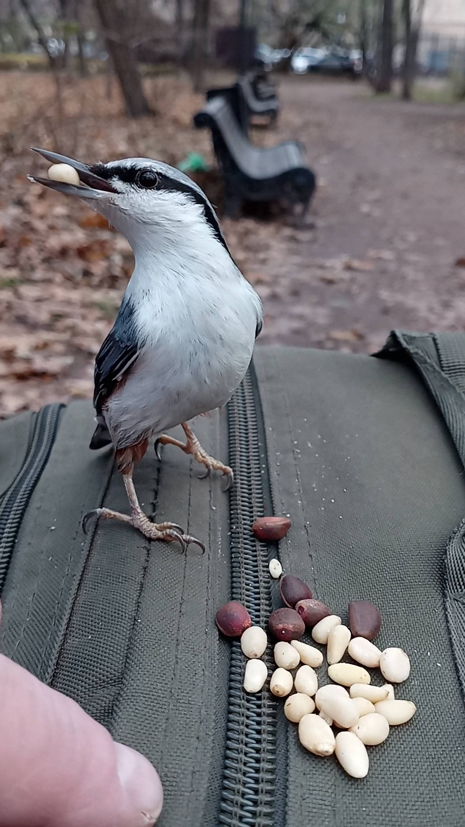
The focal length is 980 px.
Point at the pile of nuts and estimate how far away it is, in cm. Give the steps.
Position in the image: (303, 662)
Endpoints: (236, 602), (385, 738)
Apparent size = sqrt((385 - 236)**2 + (738 - 602)**2) = 202 px
True size ~ 5.6 cm
Depth = focal length * true size / apparent size = 980 * 5.6 / 202 = 27.2 cm
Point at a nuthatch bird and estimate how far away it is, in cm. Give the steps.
Position in the image: (164, 318)
Endpoints: (150, 160), (184, 547)
Apparent size = sqrt((184 - 150)**2 + (547 - 160)**2) = 388 px
True size ~ 11.1 cm
Depth = focal length * true size / apparent size = 980 * 11.1 / 388 = 28.0 cm
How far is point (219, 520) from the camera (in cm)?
31.9
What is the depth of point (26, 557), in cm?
30.4
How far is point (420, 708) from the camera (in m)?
0.26
